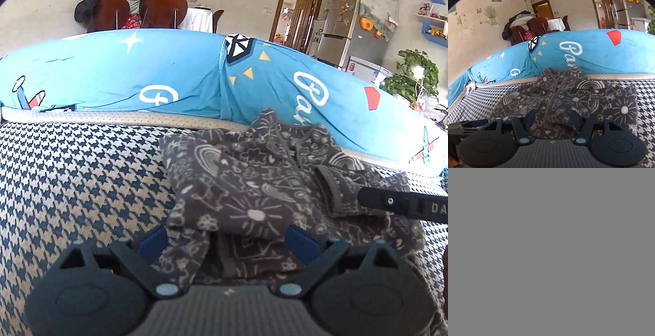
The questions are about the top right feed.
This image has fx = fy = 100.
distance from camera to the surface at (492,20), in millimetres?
1141 mm.
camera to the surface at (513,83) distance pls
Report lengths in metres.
0.455 m.
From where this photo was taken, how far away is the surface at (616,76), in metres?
0.281 m.
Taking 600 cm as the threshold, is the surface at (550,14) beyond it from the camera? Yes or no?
No.
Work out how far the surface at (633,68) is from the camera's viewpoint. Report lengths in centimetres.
26.1 cm.
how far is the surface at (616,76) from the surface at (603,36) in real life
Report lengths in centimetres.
15.2 cm.
